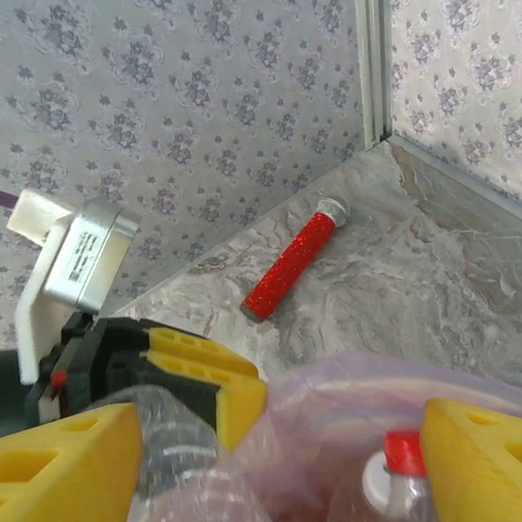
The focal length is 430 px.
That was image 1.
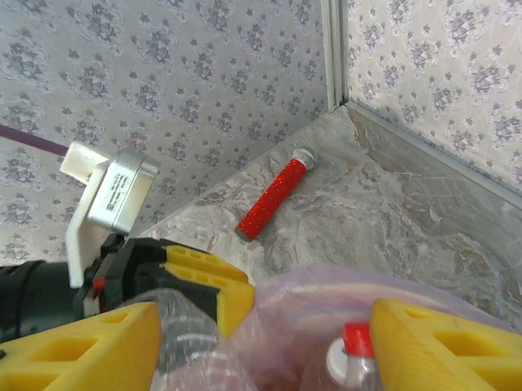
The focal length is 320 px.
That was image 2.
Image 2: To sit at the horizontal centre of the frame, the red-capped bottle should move left.
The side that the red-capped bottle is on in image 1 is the right.
